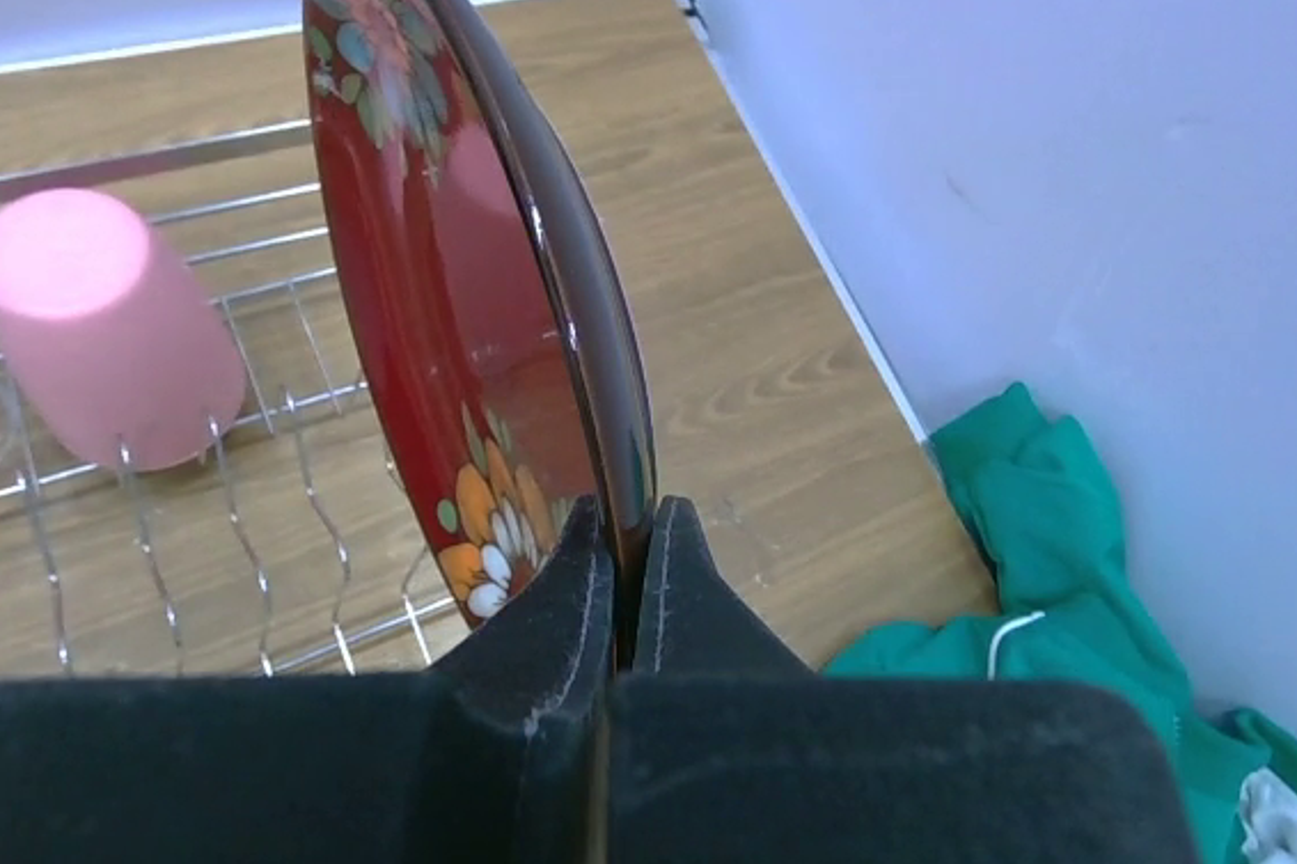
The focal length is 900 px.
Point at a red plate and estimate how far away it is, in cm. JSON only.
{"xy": [484, 305], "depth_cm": 17.8}
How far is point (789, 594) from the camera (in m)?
0.461
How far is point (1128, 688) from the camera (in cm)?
41.7
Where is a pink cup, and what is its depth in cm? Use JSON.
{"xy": [113, 340], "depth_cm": 30.2}
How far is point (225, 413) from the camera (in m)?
0.377
